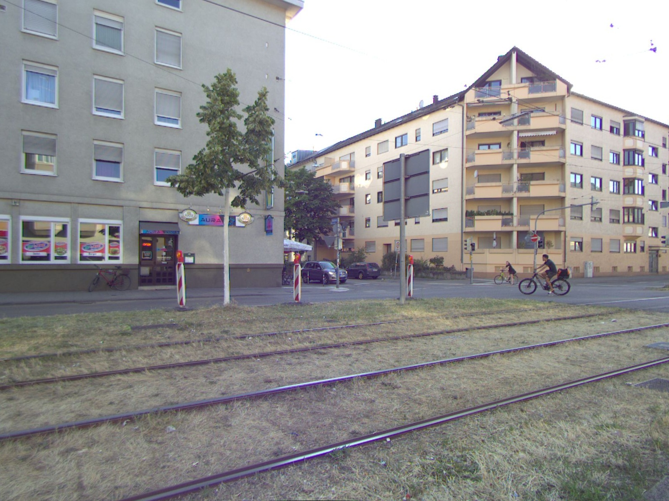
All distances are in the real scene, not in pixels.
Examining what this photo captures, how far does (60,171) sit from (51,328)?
1240cm

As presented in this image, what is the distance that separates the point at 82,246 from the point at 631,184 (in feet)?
157

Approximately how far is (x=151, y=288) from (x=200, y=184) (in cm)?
1040

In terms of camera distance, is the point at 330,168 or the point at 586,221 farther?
the point at 330,168

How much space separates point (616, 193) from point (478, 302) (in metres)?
38.9

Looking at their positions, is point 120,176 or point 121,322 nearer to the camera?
point 121,322

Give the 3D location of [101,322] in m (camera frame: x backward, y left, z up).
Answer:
(-7.59, 4.39, -1.31)

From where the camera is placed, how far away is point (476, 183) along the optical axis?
36.4 metres

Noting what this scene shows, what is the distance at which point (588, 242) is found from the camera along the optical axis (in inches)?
1555

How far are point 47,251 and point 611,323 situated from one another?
19.2 metres

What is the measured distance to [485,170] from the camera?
126ft

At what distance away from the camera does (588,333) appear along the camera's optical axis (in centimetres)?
764

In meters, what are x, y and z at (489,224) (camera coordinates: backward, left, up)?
(-36.18, -13.40, 2.16)

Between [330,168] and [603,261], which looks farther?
[330,168]

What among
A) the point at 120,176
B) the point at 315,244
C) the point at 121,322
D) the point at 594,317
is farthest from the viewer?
the point at 315,244

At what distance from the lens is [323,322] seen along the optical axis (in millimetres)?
8521

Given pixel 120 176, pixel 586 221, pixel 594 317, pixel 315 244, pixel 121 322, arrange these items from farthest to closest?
pixel 315 244
pixel 586 221
pixel 120 176
pixel 594 317
pixel 121 322

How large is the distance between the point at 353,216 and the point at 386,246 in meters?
6.33

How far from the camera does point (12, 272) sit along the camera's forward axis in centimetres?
1574

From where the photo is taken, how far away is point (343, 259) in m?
47.7

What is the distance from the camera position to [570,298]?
13986 millimetres

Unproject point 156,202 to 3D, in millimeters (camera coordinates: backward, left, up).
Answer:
(-18678, 8241, 2126)

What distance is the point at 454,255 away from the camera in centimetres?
3901
